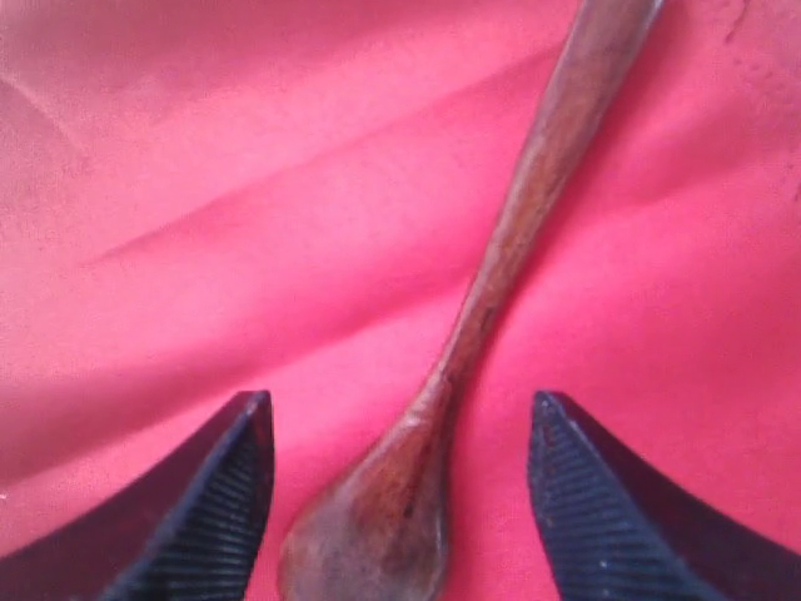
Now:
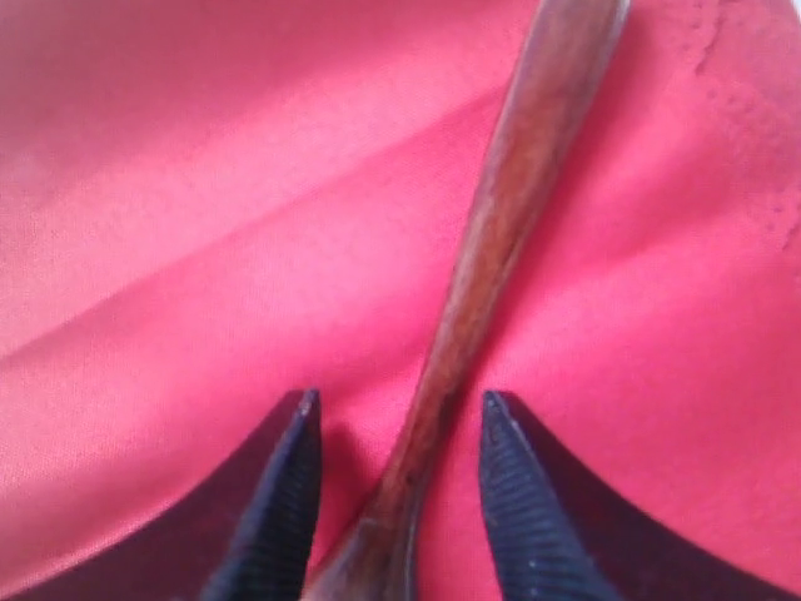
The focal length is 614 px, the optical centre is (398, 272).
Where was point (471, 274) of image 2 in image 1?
[517, 205]
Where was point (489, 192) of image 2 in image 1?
[541, 133]
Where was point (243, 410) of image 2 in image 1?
[311, 310]
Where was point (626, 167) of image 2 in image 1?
[657, 121]
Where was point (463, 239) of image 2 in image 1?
[513, 175]
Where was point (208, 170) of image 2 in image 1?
[300, 101]
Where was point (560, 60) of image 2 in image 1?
[609, 23]
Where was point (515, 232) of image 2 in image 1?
[558, 170]
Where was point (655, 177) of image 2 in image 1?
[681, 131]
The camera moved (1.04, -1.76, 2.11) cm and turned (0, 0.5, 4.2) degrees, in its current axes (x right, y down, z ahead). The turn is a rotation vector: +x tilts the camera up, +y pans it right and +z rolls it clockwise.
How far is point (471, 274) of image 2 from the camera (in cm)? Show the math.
Match in image 1: (517, 205)
Lens distortion: small
With the camera's turn undone = (517, 205) rotated by (0, -0.5, -4.2) degrees = (506, 197)
Shift in y = 197 − 274 = -77 px
Pixels from centre = 197 − 272 = -75 px
Depth = (focal length × move down − pixels from centre × move ahead) / shift = (614 × (-1.76) − (-75) × 2.11) / (-77) = (-1080.64 − (-158.25)) / (-77) = -922.39 / (-77) = 12.0 cm
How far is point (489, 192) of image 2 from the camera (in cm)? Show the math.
Match in image 1: (541, 133)
Lens distortion: small
With the camera's turn undone = (541, 133) rotated by (0, -0.5, -4.2) degrees = (525, 123)
Shift in y = 123 − 192 = -69 px
Pixels from centre = 123 − 272 = -149 px
Depth = (focal length × move down − pixels from centre × move ahead) / shift = (614 × (-1.76) − (-149) × 2.11) / (-69) = (-1080.64 − (-314.39)) / (-69) = -766.25 / (-69) = 11.1 cm
